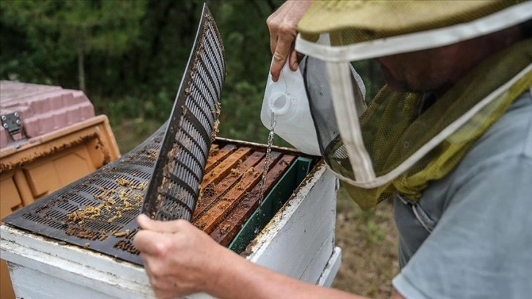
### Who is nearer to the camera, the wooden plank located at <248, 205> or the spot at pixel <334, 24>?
spot at pixel <334, 24>

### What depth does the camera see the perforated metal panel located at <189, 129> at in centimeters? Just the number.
132

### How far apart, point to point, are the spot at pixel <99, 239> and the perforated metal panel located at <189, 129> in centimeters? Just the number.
26

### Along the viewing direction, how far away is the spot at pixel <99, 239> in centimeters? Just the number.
133

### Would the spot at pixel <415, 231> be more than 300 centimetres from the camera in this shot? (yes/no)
no

